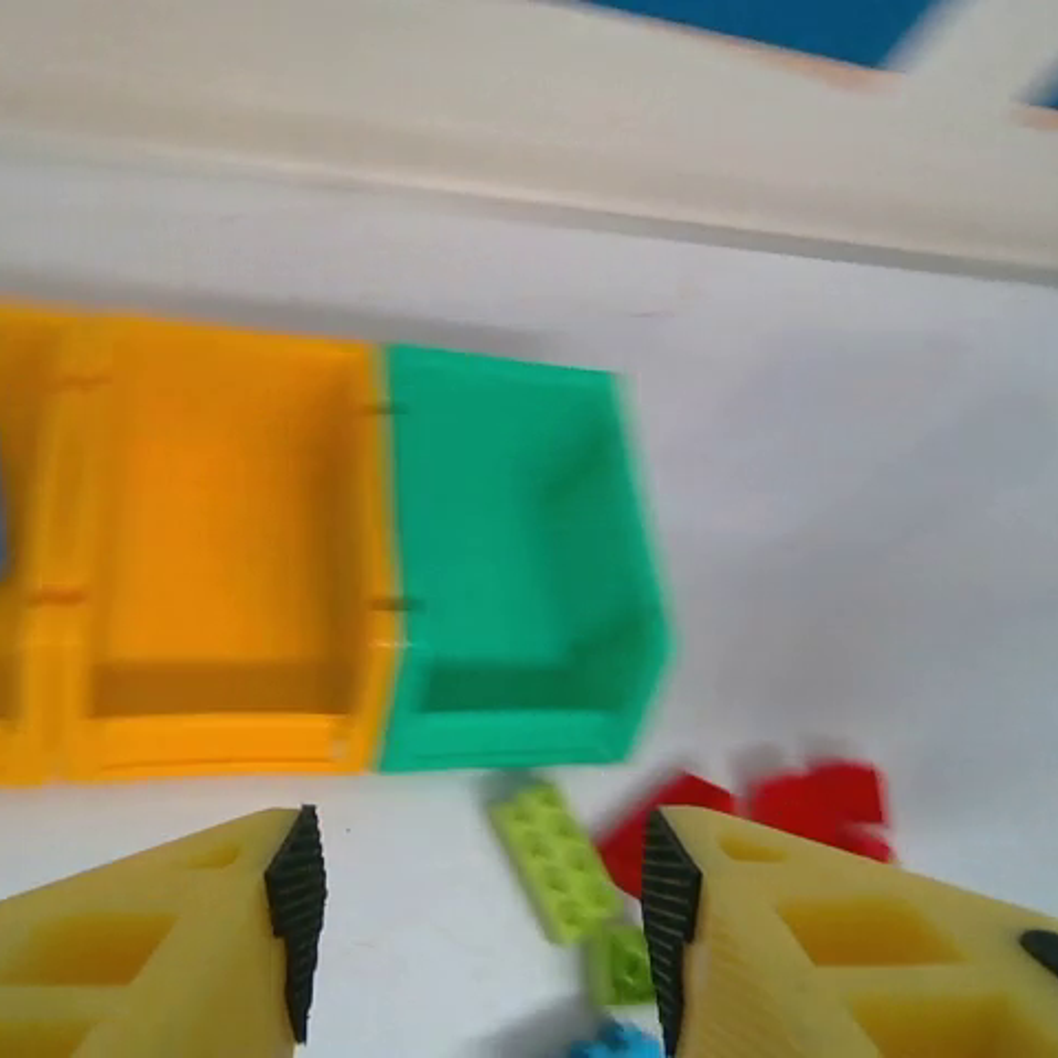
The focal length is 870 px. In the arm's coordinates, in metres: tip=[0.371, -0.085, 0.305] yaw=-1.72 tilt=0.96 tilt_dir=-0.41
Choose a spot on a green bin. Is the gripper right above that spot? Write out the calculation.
Green bin: at (521, 554)
Going straight down, the gripper lands at: (231, 928)
Offset right in the image ~ 0.129 m
Offset up in the image ~ 0.179 m
Image right, in the arm's axes = (cos(yaw), sin(yaw)) = (cos(-1.72), sin(-1.72)) = (-0.149, -0.989)
Image up, in the arm's axes = (-sin(yaw), cos(yaw)) = (0.989, -0.149)
Move = offset right * image right + offset up * image up = 0.129 * (-0.149, -0.989) + 0.179 * (0.989, -0.149) = (0.158, -0.154) m
Target = tip + move = (0.371, -0.085) + (0.158, -0.154) = (0.529, -0.239) m
Length of the move = sqrt(0.158**2 + (-0.154)**2) = 0.221 m
Lined up (within 0.02 m)? 0.221 >= 0.02, so no
